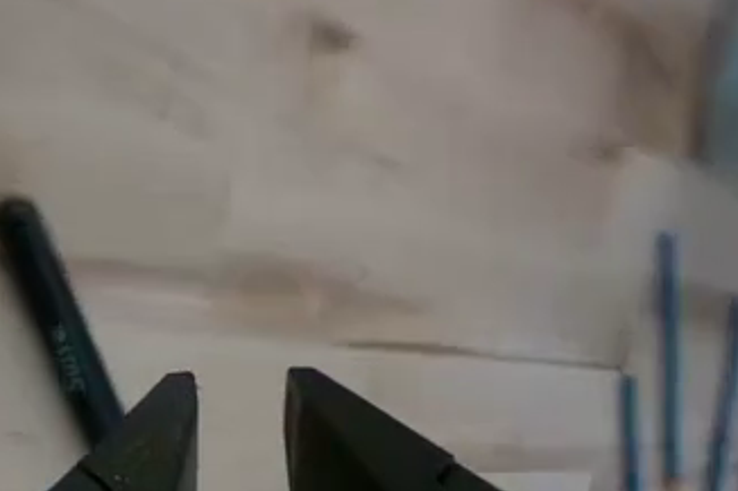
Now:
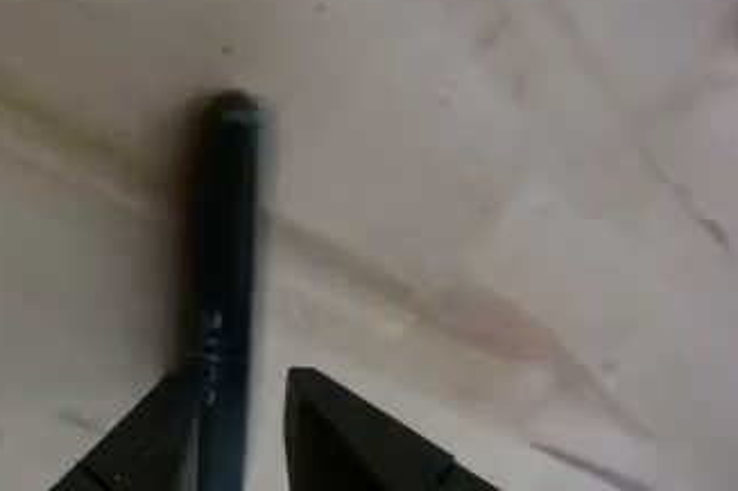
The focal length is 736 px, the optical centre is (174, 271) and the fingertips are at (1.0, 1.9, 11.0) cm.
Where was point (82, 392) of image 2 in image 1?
[7, 414]
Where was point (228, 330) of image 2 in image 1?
[71, 337]
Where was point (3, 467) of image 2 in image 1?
out of view
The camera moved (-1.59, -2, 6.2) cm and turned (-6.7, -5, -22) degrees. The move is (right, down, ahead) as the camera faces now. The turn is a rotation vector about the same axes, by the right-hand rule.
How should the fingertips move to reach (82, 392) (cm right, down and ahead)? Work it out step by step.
Same point in image 1: (7, 414)
Lens distortion: small
Corrected for the turn = (7, 414) rotated by (6.7, 5, 22) degrees = (49, 268)
Parallax in y = 268 − 392 = -124 px
Pixels from centre = 268 − 271 = -3 px
Depth = (focal length × move down − pixels from centre × move ahead) / parallax = (736 × (-2) − (-3) × 6.2) / (-124) = (-1472 − (-18.6)) / (-124) = -1453.4 / (-124) = 11.7 cm
Right of the camera = (x − centre x) × depth / focal length = (82 − 174) × 11.7 / 736 = -1.5 cm
Down from the camera = (y − centre y) × depth / focal length = (392 − 271) × 11.7 / 736 = 1.9 cm
From the fingertips = (right, down, depth) − fingertips = (-1.5, 1.9, 11.7) − (1.0, 1.9, 11.0) = (-2.5, 0.0, 0.7) cm
Is that point where the fingertips would close? maybe
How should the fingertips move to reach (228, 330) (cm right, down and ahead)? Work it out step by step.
Same point in image 1: (71, 337)
Lens distortion: small
Corrected for the turn = (71, 337) rotated by (6.7, 5, 22) degrees = (134, 222)
Parallax in y = 222 − 330 = -108 px
Pixels from centre = 222 − 271 = -49 px
Depth = (focal length × move down − pixels from centre × move ahead) / parallax = (736 × (-2) − (-49) × 6.2) / (-108) = (-1472 − (-303.8)) / (-108) = -1168.2 / (-108) = 10.8 cm
Right of the camera = (x − centre x) × depth / focal length = (228 − 174) × 10.8 / 736 = 0.8 cm
Down from the camera = (y − centre y) × depth / focal length = (330 − 271) × 10.8 / 736 = 0.9 cm
From the fingertips = (right, down, depth) − fingertips = (0.8, 0.9, 10.8) − (1.0, 1.9, 11.0) = (-0.2, -1.0, -0.2) cm
Is that point where the fingertips would close? maybe
